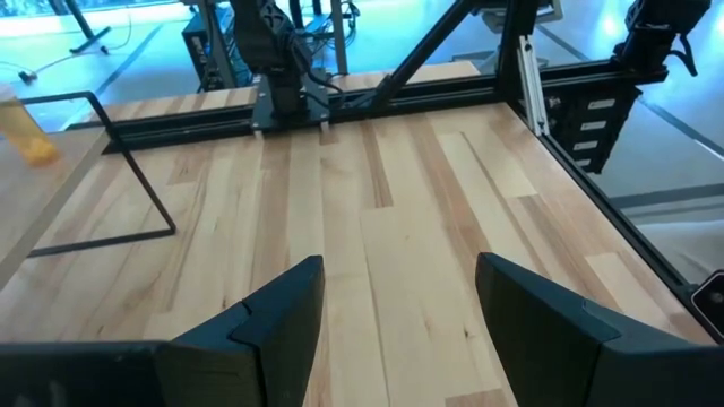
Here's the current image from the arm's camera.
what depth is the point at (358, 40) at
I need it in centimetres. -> 298.6 centimetres from the camera.
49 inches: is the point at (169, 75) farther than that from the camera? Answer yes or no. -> yes
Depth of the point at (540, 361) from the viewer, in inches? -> Maybe 2.9 inches.
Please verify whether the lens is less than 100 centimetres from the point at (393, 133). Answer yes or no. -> yes
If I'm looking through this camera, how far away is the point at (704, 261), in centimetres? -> The camera is 56.2 centimetres from the point at (704, 261).
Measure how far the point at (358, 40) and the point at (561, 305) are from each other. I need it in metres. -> Around 3.229 metres, point to point.
